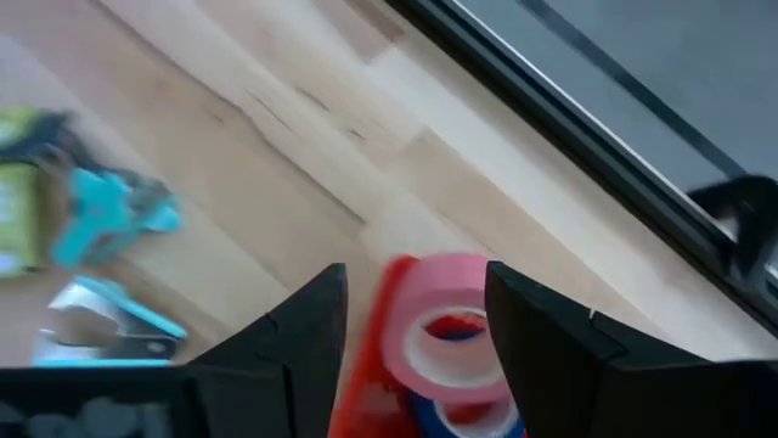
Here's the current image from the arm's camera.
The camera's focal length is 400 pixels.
Q: Given the wrist camera frame, should the end effector be moved up or down to point directly at the pink tape roll near [444, 331]? Format: JSON
A: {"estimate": "down"}
Q: Up or down relative to the camera picture to get the arm pointing at the blue roll near [468, 419]? Format: JSON
A: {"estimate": "down"}
Q: The blue roll near [468, 419], left or right of the fingertips, and how much in centimeters? Format: JSON Positive means right.
A: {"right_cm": 2.8}
Q: From the jaws, how far left or right is the pink tape roll near [444, 331] in centimeters? Format: JSON Use signs: + is right.
A: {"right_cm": 1.6}
Q: The blue roll near [468, 419] — how far ahead of the fingertips along the approach axis in centimeters? Format: JSON
A: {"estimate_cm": 4.7}
Q: how far do I still have to push forward to be even with the pink tape roll near [444, 331]
Give it in centimeters. Format: JSON
A: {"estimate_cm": 6.2}
